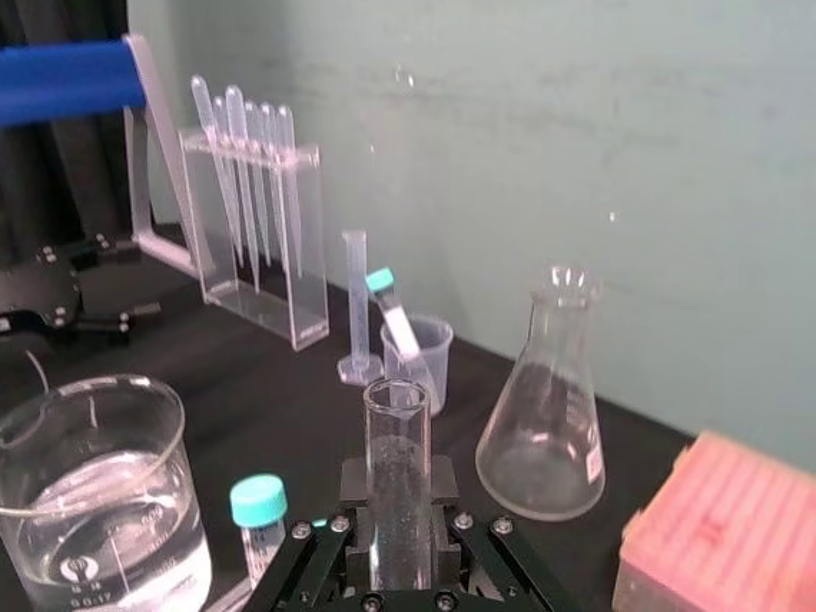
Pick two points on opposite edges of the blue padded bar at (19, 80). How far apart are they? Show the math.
Physical size ≈ 7.1 cm
Edges: (18, 48), (22, 122)
Apparent size = √((22 − 18)² + (122 − 48)²) = 74 px
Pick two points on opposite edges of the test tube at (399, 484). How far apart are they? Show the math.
Physical size ≈ 1.7 cm
Edges: (366, 485), (429, 484)
Apparent size = √((429 − 366)² + (485 − 484)²) = 63 px
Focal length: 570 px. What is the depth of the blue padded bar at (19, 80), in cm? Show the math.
Depth = focal length × physical size ÷ apparent size = 570 × 7.1 ÷ 74 = 54.7 cm
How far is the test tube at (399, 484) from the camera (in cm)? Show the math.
Depth = focal length × physical size ÷ apparent size = 570 × 1.7 ÷ 63 = 15.4 cm
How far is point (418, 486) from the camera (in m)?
0.15
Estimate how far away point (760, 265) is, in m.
0.59
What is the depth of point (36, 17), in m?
0.83
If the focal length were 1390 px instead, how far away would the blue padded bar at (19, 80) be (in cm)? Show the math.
Depth = focal length × physical size ÷ apparent size = 1390 × 7.1 ÷ 74 = 133.4 cm
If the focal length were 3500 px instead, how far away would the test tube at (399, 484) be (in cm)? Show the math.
Depth = focal length × physical size ÷ apparent size = 3500 × 1.7 ÷ 63 = 94.4 cm
